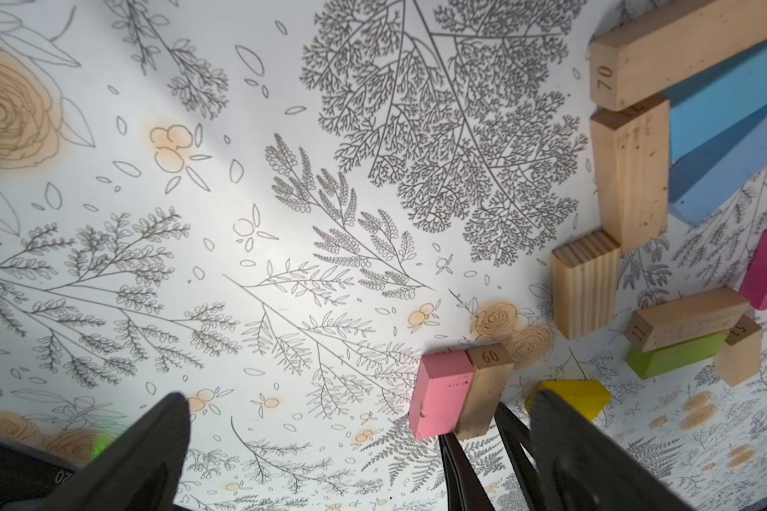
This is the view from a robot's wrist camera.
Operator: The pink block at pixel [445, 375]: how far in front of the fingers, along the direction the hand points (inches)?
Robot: 3.1 in
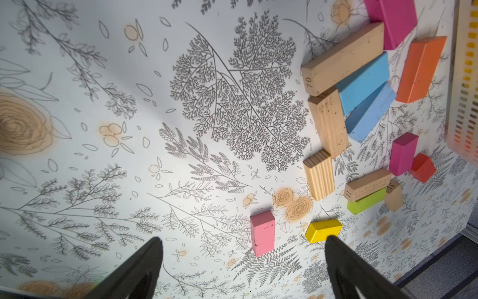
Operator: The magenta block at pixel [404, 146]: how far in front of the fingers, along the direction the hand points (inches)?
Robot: 5.8 in
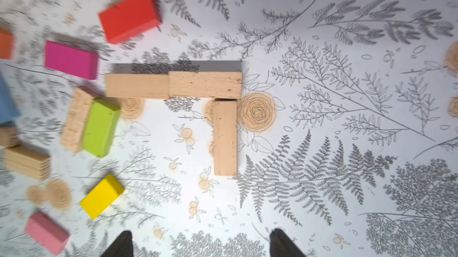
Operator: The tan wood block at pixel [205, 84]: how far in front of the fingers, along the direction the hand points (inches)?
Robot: 5.4 in
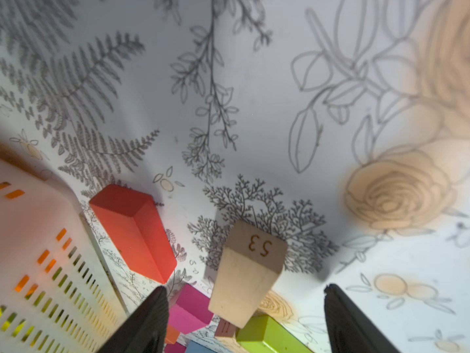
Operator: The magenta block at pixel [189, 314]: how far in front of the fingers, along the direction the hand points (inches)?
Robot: 1.5 in
